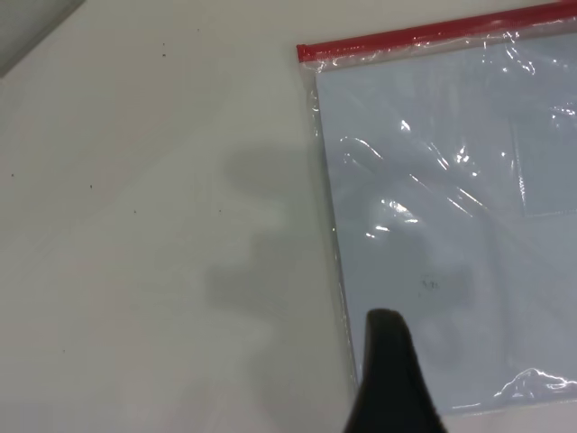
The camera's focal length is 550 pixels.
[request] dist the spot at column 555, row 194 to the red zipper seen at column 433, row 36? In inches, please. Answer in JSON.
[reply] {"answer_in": 4.8}
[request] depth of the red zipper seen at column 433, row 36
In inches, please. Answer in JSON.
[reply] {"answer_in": 13.6}
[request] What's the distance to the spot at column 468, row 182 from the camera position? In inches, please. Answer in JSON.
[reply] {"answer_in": 13.5}
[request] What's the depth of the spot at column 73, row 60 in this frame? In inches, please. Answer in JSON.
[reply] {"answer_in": 14.3}
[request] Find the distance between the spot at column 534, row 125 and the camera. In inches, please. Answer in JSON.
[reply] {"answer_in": 13.4}
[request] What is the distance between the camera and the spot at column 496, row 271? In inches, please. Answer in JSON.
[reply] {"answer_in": 13.4}
